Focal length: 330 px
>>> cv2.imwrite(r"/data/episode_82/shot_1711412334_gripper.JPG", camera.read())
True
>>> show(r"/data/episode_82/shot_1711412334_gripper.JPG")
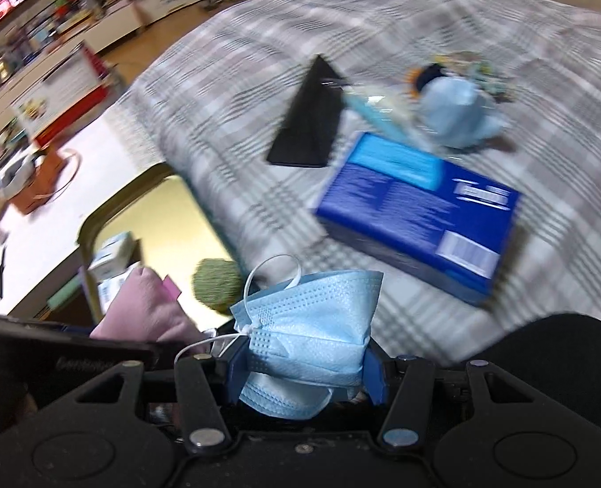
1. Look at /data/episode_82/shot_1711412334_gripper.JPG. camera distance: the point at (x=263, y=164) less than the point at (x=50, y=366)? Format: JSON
{"estimate": false}
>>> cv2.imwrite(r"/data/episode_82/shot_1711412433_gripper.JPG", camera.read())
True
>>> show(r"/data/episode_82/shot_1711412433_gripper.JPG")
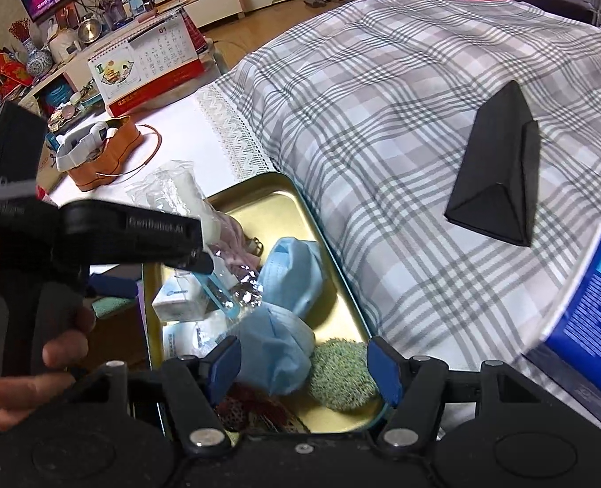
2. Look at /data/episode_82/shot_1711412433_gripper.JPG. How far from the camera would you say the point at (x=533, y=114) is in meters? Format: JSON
{"estimate_m": 0.296}
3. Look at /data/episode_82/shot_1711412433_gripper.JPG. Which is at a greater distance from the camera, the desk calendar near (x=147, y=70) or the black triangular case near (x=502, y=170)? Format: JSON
{"estimate": "desk calendar"}
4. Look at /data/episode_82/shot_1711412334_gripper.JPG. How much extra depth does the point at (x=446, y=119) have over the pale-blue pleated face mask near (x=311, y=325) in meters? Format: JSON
{"estimate_m": 0.165}
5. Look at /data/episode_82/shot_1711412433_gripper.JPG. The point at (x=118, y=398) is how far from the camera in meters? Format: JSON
{"estimate_m": 0.061}
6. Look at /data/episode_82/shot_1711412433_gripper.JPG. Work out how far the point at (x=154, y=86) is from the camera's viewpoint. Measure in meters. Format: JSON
{"estimate_m": 0.653}
